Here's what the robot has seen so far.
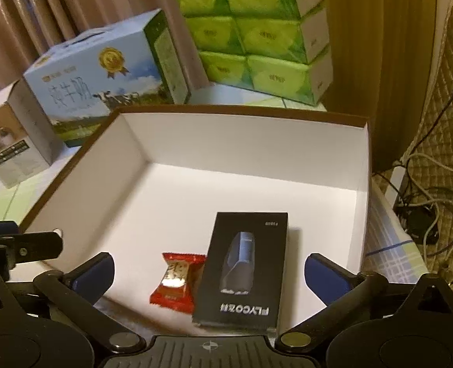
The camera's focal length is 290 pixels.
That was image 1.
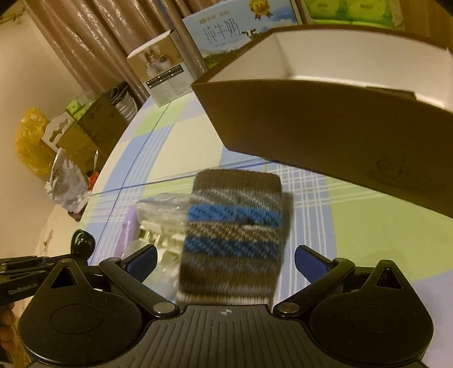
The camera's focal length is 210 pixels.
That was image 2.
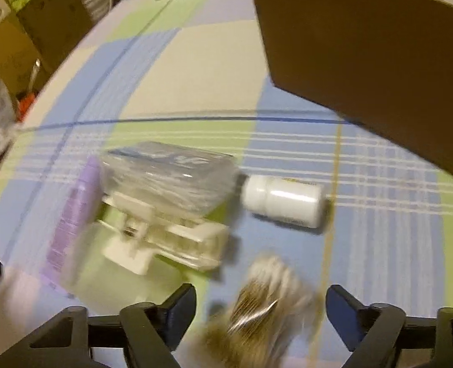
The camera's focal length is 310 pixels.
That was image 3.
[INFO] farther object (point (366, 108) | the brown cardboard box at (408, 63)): point (366, 108)
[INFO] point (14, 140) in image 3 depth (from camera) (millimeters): 367
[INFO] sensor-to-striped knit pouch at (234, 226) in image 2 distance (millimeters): 178
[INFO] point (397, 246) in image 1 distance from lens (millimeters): 292
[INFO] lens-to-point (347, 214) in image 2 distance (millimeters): 190
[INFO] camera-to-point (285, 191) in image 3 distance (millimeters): 180
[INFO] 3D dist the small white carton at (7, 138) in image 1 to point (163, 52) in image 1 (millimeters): 353
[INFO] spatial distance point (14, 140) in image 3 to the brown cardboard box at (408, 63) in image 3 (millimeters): 455
